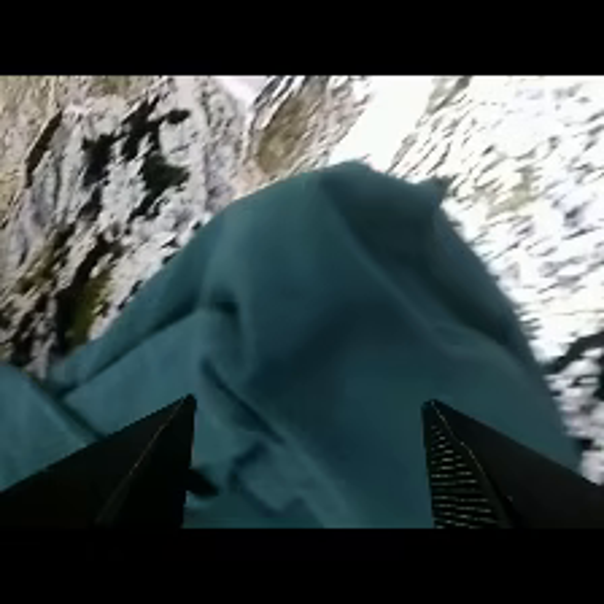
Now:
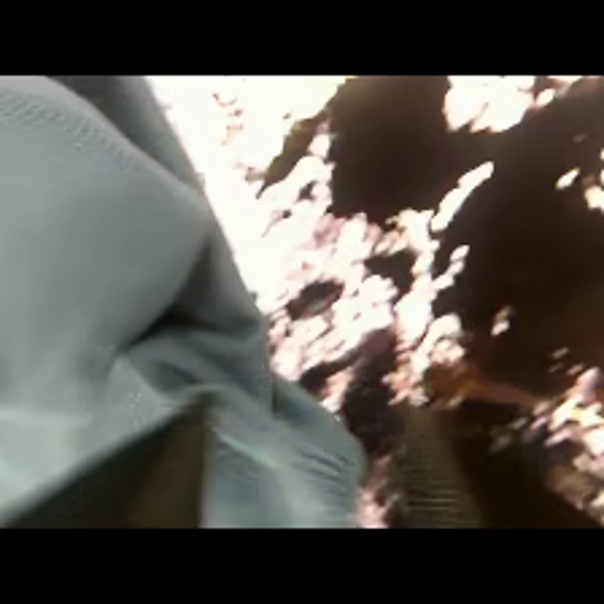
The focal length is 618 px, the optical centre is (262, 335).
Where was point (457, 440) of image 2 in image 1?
on the gripper
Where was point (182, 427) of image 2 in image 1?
on the gripper
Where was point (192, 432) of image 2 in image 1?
on the gripper
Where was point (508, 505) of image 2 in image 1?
on the gripper
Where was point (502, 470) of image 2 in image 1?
on the gripper
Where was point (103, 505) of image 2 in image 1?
on the gripper
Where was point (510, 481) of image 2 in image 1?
on the gripper
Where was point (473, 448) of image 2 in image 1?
on the gripper
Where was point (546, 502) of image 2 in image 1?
on the gripper
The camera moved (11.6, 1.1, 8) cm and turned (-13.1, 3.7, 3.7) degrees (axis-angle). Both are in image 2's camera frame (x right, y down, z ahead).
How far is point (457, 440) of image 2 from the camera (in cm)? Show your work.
Match in image 1: it moves with the camera, so can't triangulate
Depth by eye ~ 14.3 cm
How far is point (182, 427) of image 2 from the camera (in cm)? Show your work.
Match in image 1: it moves with the camera, so can't triangulate
Depth by eye ~ 15.0 cm
